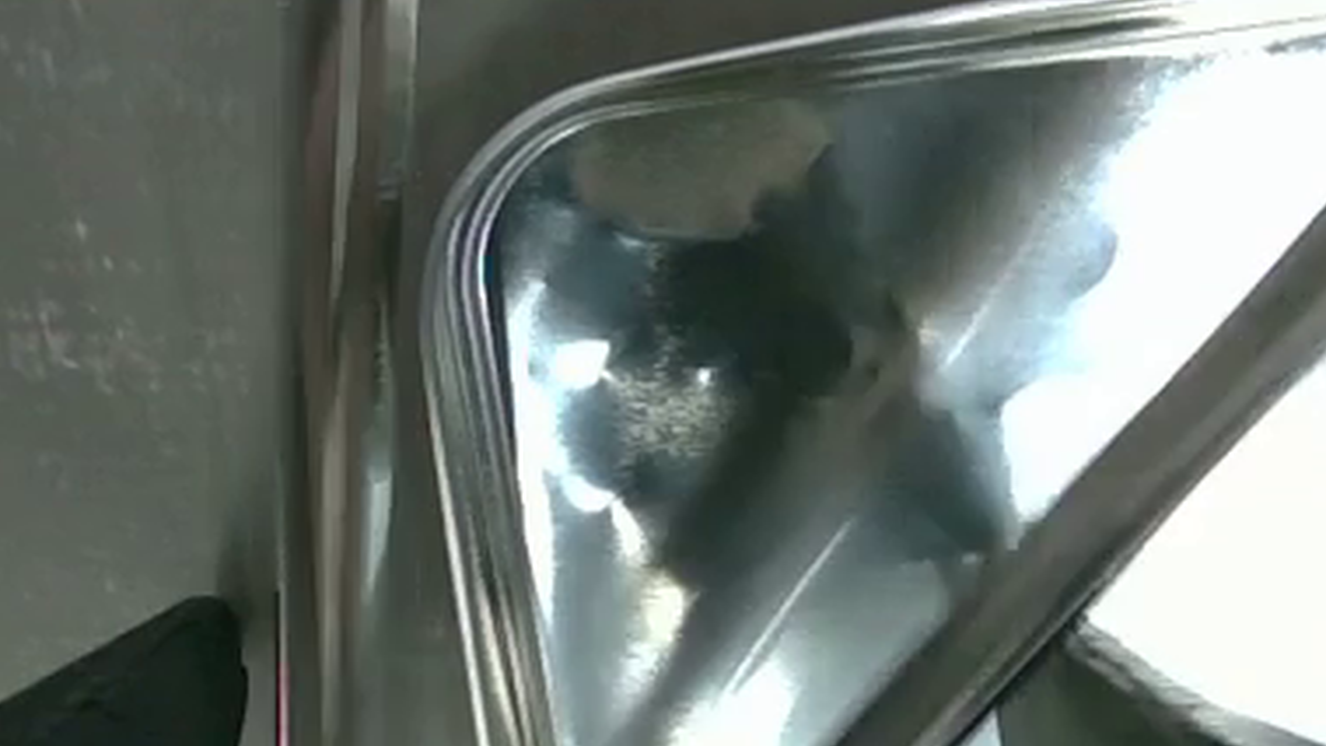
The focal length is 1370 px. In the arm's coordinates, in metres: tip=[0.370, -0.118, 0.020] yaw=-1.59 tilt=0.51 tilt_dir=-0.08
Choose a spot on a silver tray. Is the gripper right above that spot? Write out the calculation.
Silver tray: at (788, 313)
Spot straight below the gripper: (610, 617)
Gap right in the picture ≈ 0.018 m
Gap up in the picture ≈ 0.034 m
Picture right, in the arm's axes = (cos(yaw), sin(yaw)) = (cos(-1.59), sin(-1.59)) = (-0.019, -1.000)
Picture up, in the arm's axes = (-sin(yaw), cos(yaw)) = (1.000, -0.019)
Move = gap right × picture right + gap up × picture up = 0.018 × (-0.019, -1.000) + 0.034 × (1.000, -0.019) = (0.034, -0.019) m
New position = tip + move = (0.370, -0.118) + (0.034, -0.019) = (0.404, -0.137) m
Distance to move = √(0.034² + (-0.019)²) = 0.039 m
Lined up (within 0.02 m)? 0.039 ≥ 0.02, so no
